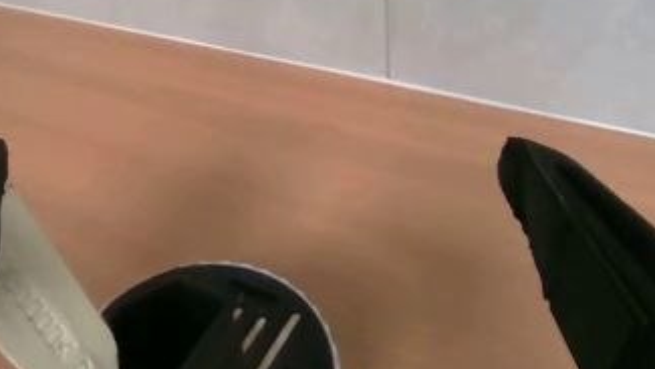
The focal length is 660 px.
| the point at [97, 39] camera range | 98.6 cm |
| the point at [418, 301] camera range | 60.2 cm |
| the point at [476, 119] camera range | 77.4 cm |
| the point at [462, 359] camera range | 55.8 cm |
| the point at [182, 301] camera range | 36.2 cm |
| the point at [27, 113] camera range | 86.8 cm |
